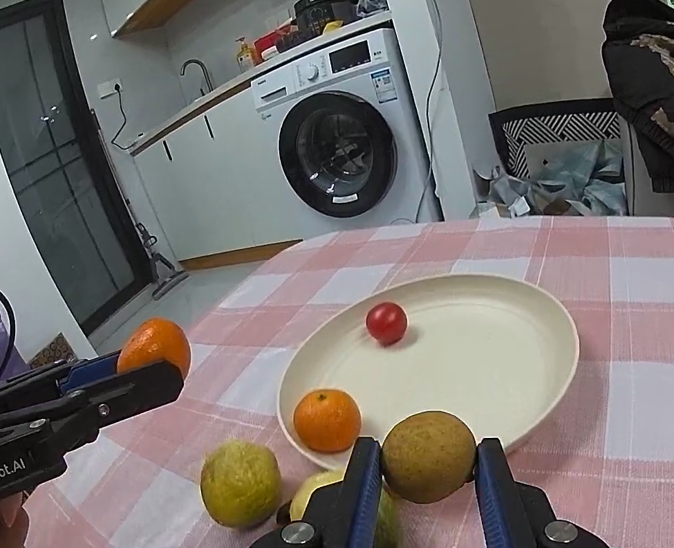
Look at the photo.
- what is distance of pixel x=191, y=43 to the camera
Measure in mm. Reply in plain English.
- The camera sees pixel x=191, y=43 at a depth of 2322 mm.
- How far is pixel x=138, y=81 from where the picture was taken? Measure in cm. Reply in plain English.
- From where the picture was taken, pixel x=138, y=81 is about 230.4 cm away.
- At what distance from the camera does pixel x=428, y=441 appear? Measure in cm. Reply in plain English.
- Pixel x=428, y=441 lies at roughly 10.5 cm from the camera.
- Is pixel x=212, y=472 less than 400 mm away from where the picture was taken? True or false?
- True.
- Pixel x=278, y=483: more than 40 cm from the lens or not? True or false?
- False.
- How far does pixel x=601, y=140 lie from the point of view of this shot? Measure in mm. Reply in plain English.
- The distance from the camera to pixel x=601, y=140 is 1428 mm.
